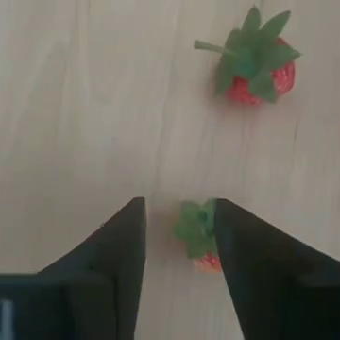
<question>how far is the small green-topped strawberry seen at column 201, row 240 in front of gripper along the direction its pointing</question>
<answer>1.5 centimeters</answer>
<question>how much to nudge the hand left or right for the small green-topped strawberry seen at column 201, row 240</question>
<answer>1.2 centimeters right</answer>
